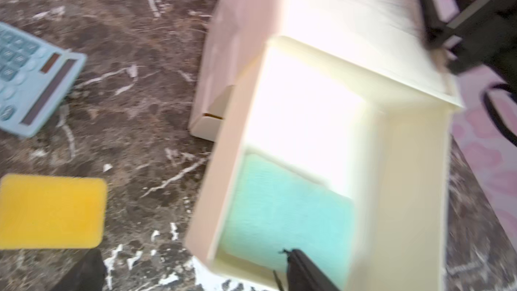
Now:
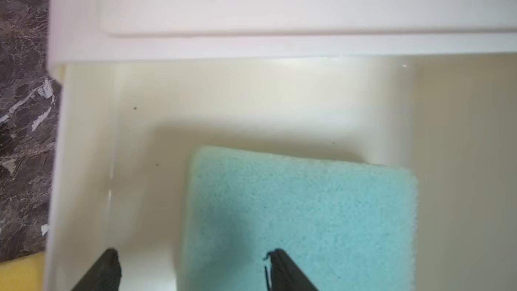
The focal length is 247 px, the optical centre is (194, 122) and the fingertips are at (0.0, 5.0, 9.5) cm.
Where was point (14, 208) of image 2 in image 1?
[88, 144]
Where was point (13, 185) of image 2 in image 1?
[91, 127]
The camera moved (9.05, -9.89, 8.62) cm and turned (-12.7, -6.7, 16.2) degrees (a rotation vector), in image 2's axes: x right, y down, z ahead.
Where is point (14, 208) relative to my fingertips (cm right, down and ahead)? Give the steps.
Match in image 1: (88, 144)
Lens distortion: small
Without the rotation = (88, 144) rotated by (12.7, 6.7, -16.2) degrees = (123, 113)
Parallax in x = 123 - 14 = 109 px
Pixels from centre = 123 - 194 = -71 px
Depth = (focal length * move right - pixels from centre * move ahead) / parallax = (247 * 9.05 - (-71) * 8.62) / 109 = (2235.35 - (-612.02)) / 109 = 2847.37 / 109 = 26.1 cm
Right of the camera: about -19.0 cm
Down from the camera: about 8.5 cm
Offset = (right, down, depth) - fingertips = (-19.0, 8.5, 26.1) - (0.0, 5.0, 9.5) = (-19.0, 3.5, 16.6) cm
Between the fingers? no
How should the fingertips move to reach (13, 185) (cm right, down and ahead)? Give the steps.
Match in image 1: (91, 127)
Lens distortion: small
Without the rotation = (91, 127) rotated by (12.7, 6.7, -16.2) degrees = (120, 97)
Parallax in x = 120 - 13 = 107 px
Pixels from centre = 120 - 194 = -74 px
Depth = (focal length * move right - pixels from centre * move ahead) / parallax = (247 * 9.05 - (-74) * 8.62) / 107 = (2235.35 - (-637.88)) / 107 = 2873.23 / 107 = 26.9 cm
Right of the camera: about -19.7 cm
Down from the camera: about 6.5 cm
Offset = (right, down, depth) - fingertips = (-19.7, 6.5, 26.9) - (0.0, 5.0, 9.5) = (-19.7, 1.5, 17.4) cm
Between the fingers? no
